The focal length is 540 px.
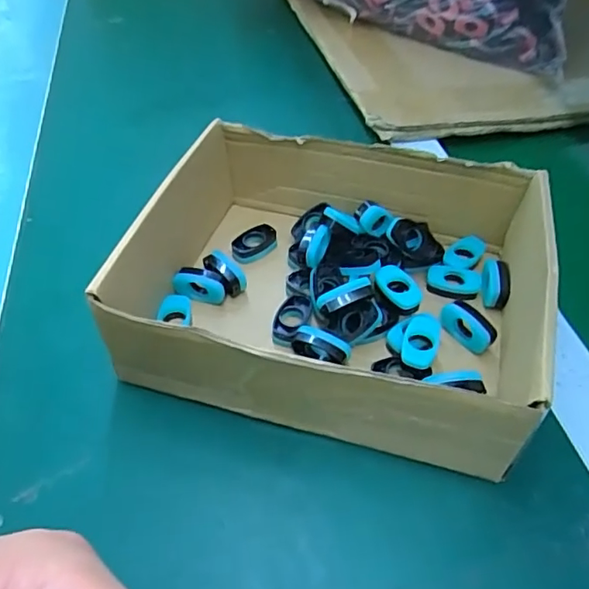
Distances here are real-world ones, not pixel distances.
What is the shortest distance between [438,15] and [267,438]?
0.47 meters

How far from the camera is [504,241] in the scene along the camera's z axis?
34.8 centimetres

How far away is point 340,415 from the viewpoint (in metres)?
0.25

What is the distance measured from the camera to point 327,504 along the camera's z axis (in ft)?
0.81

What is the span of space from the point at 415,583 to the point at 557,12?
0.54 meters

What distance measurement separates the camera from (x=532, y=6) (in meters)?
0.52

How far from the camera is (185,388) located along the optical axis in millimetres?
281

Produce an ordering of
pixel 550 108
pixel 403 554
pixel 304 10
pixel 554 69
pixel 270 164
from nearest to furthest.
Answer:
1. pixel 403 554
2. pixel 270 164
3. pixel 550 108
4. pixel 554 69
5. pixel 304 10

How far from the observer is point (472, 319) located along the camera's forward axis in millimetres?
306

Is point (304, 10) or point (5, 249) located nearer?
point (304, 10)

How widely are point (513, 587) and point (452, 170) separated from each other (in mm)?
225

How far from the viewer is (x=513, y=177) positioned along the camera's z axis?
1.063 feet

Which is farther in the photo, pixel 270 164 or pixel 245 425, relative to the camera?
pixel 270 164

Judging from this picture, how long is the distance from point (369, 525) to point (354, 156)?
220 millimetres

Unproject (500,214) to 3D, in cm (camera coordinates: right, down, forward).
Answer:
(13.0, -5.1, 34.2)

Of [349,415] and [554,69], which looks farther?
[554,69]

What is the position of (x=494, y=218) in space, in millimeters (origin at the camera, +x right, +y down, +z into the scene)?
(128, -49, 346)

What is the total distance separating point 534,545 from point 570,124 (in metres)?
0.39

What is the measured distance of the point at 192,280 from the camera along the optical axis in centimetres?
32.7

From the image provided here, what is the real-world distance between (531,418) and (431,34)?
1.565 feet

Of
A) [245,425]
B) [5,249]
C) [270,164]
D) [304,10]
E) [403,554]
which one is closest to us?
[403,554]

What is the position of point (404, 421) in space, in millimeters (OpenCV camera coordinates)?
(49, 57, 243)

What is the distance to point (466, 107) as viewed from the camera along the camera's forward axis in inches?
18.74
